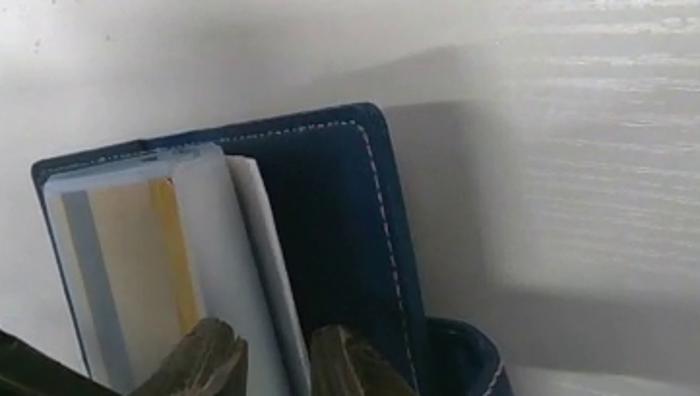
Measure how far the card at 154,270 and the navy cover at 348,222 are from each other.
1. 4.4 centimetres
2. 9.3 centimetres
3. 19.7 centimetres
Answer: 1.
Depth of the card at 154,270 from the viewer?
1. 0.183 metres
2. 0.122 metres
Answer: 1.
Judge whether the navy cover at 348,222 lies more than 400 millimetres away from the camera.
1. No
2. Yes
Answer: 1.
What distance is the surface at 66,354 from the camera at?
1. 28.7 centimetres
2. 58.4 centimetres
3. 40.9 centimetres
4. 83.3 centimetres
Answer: 1.
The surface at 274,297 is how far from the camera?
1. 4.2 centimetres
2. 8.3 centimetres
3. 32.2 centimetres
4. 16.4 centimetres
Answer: 4.
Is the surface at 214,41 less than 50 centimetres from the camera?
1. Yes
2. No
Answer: 1.
